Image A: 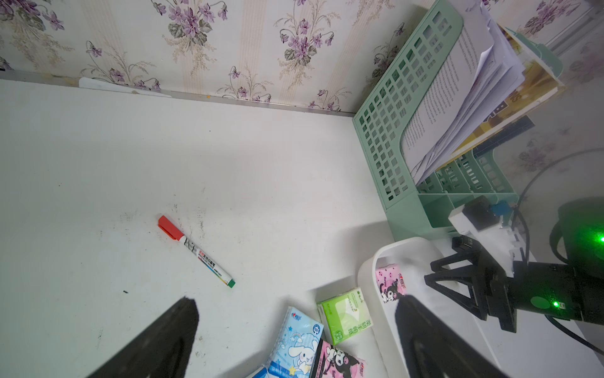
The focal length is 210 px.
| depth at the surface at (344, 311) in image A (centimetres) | 32.7 |
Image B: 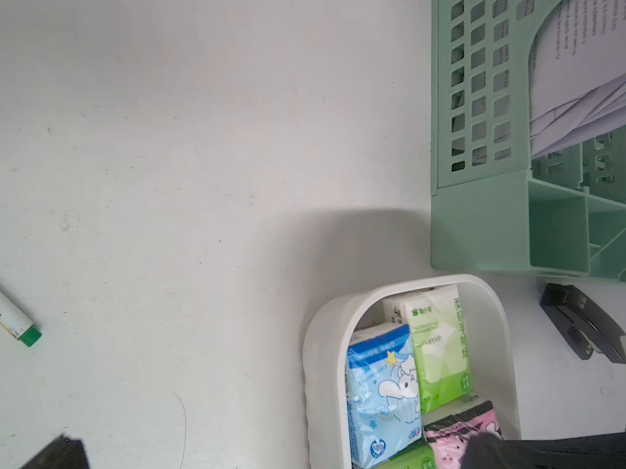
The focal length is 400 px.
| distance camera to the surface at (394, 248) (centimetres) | 36.2 |
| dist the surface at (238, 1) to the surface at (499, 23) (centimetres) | 21.9 |
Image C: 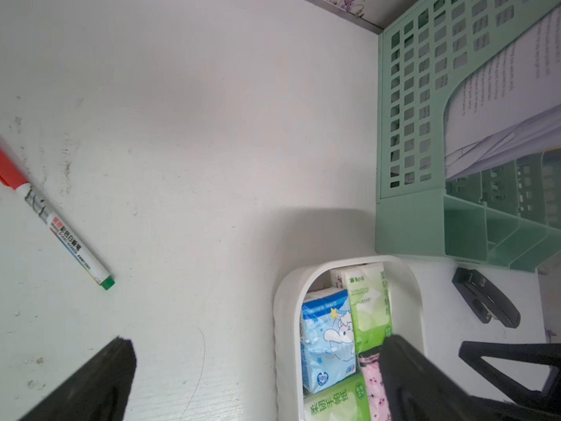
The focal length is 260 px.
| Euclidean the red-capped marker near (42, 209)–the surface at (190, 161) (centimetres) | 12.7 |
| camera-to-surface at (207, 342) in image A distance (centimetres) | 27.3 |
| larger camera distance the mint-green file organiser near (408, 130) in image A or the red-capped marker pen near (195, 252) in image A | mint-green file organiser |
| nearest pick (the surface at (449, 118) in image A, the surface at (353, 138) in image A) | surface at (449, 118) in image A |
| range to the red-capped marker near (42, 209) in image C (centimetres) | 19.2 |
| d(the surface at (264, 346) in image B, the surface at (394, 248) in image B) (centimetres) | 14.4 |
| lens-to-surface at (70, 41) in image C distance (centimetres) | 21.6 |
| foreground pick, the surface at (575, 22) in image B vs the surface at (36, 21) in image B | surface at (36, 21) in image B |
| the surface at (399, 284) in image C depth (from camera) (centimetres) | 30.6 |
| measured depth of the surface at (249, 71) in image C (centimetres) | 30.3 |
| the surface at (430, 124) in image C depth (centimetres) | 33.2 |
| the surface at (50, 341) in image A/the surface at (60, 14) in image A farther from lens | surface at (60, 14) in image A |
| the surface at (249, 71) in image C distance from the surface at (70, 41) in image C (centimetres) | 17.6 |
